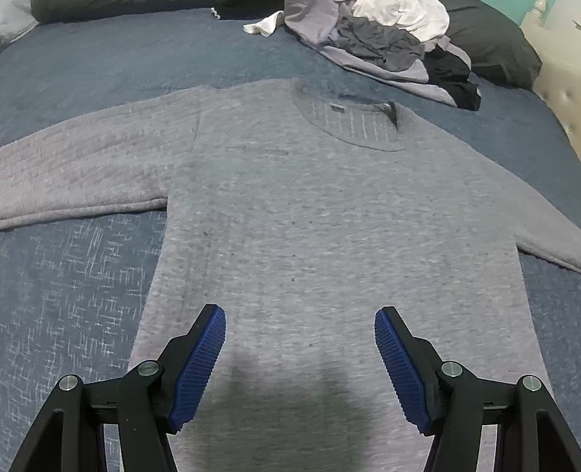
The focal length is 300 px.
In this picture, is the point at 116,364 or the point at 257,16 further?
the point at 257,16

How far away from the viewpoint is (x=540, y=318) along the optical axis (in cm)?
29.3

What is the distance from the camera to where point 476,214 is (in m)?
0.329

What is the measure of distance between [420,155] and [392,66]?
0.887 ft

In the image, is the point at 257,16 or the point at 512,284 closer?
the point at 512,284

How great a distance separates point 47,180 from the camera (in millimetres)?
236

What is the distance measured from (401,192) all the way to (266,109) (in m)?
0.196

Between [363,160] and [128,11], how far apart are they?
0.735m

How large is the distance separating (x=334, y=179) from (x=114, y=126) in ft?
0.880

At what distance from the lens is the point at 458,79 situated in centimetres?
56.9

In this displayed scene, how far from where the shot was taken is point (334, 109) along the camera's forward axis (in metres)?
0.412

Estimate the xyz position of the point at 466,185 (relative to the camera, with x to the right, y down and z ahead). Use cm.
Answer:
(24.8, -7.1, 35.9)

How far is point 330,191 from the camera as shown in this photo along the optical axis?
0.306m

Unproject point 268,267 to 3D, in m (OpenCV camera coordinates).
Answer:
(-0.019, 0.027, 0.248)

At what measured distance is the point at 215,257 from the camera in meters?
0.229

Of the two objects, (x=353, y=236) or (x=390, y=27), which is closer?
(x=353, y=236)

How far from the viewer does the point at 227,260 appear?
0.775 feet

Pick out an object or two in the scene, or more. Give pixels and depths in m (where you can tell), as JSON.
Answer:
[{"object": "blue bedspread", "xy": [40, 287]}, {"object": "grey sweatshirt", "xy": [336, 211], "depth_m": 0.293}]
